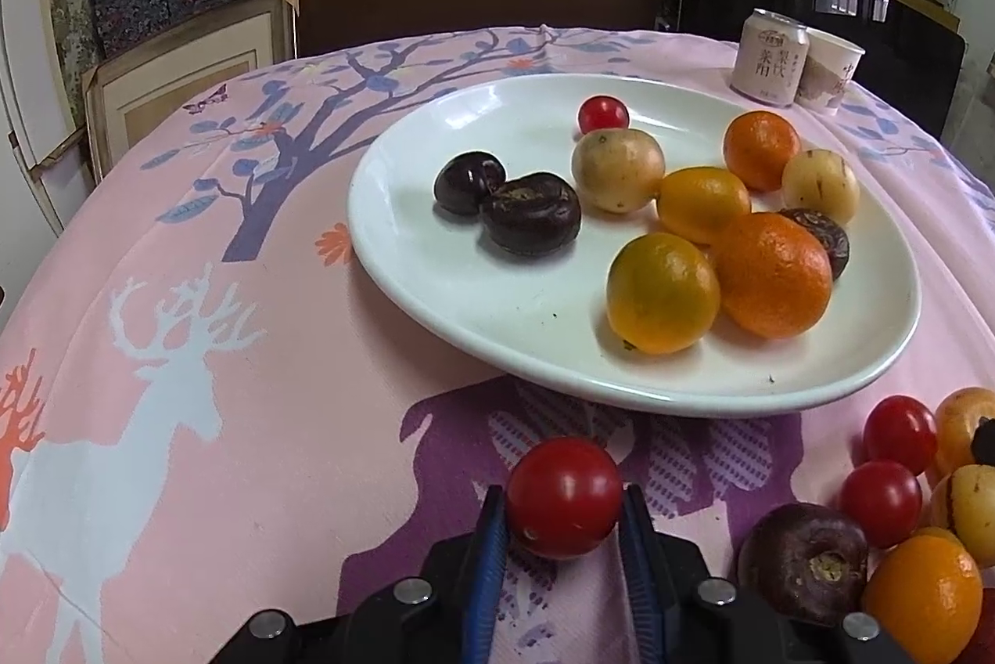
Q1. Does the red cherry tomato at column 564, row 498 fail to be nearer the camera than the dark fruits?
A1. no

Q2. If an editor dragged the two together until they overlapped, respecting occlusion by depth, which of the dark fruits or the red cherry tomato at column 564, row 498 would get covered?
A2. the dark fruits

